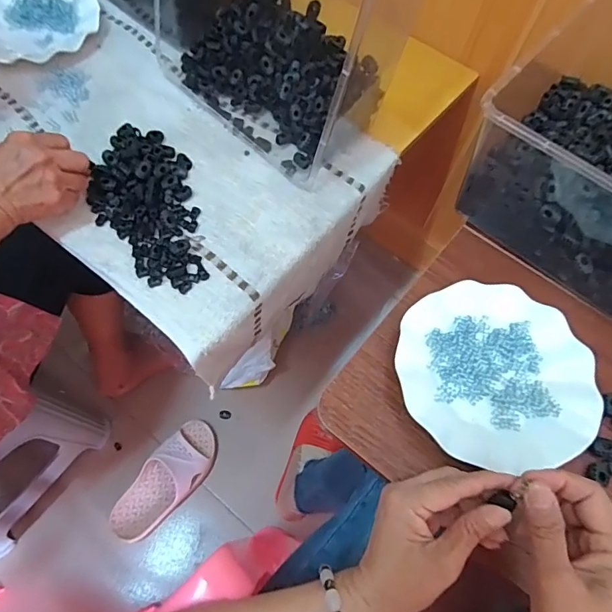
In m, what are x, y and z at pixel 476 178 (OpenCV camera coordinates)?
(0.176, -0.132, 0.490)

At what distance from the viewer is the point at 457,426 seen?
0.41 metres

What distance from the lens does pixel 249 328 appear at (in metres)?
0.53

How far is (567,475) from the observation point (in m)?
0.32

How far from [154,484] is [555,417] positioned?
26.53 inches

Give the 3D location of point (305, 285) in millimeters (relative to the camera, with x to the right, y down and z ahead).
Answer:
(-1, -26, 617)

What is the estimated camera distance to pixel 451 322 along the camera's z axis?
1.510ft

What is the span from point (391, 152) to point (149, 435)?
0.67 metres

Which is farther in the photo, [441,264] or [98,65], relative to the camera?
[98,65]

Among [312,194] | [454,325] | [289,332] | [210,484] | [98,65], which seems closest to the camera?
[454,325]

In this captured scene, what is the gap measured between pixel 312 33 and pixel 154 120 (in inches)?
8.94

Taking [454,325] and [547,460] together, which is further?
[454,325]

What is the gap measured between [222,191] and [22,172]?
20.8 cm

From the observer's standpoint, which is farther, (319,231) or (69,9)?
(69,9)

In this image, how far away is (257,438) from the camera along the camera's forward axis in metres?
0.91

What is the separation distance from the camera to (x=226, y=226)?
0.54 meters

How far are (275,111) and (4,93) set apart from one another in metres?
0.35

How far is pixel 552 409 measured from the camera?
0.43 metres

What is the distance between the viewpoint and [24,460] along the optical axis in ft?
2.57

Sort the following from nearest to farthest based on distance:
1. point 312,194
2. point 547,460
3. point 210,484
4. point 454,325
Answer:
point 547,460 < point 454,325 < point 312,194 < point 210,484

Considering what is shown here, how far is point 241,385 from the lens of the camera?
893 mm

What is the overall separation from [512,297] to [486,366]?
0.08 m

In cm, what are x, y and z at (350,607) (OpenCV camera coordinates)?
(3.1, 21.2, 31.5)
